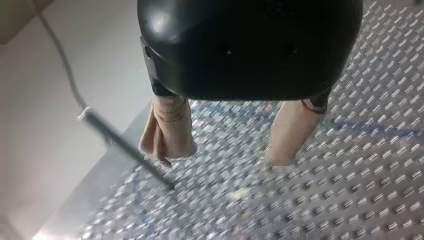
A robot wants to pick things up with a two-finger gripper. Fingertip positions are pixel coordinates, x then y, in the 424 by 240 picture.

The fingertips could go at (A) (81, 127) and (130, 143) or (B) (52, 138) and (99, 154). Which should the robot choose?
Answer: A

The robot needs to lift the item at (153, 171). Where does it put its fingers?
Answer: [[99, 150], [113, 120]]

